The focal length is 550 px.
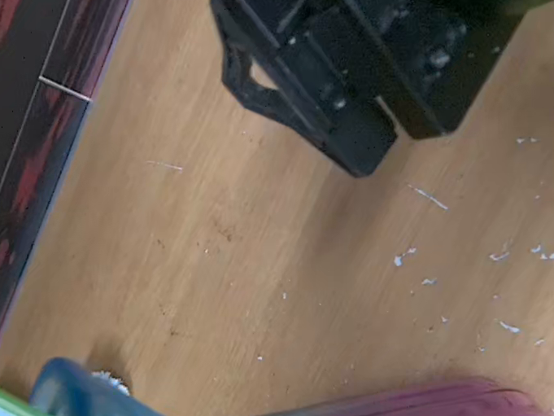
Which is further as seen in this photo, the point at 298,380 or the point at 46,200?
the point at 46,200

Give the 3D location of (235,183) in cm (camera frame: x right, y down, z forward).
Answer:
(-2.9, -1.4, 42.0)

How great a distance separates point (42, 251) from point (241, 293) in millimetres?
261

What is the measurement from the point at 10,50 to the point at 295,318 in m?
0.39

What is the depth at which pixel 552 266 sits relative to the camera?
273mm

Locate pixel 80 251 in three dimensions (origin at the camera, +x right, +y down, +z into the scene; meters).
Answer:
(-0.178, 0.041, 0.520)

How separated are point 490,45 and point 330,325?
22.6 centimetres

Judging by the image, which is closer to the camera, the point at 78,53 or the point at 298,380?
the point at 298,380

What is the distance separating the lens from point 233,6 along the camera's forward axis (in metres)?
0.15

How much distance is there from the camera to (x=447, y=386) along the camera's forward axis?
29.1 centimetres

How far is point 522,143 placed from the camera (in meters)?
0.30

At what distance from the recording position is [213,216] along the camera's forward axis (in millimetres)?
428

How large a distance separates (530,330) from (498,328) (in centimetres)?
1.6

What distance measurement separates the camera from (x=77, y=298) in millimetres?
509

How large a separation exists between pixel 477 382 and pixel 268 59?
212 millimetres

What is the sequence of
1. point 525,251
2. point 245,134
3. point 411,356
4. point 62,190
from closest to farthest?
1. point 525,251
2. point 411,356
3. point 245,134
4. point 62,190

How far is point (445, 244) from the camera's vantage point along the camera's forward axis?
0.31 m

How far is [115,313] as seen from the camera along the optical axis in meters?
0.47

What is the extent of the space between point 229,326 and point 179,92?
0.19 metres

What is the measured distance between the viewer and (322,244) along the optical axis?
0.36m

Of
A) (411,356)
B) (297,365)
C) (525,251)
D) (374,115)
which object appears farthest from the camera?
(297,365)

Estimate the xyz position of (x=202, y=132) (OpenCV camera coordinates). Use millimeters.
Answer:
(-57, -53, 453)

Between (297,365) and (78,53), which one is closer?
(297,365)
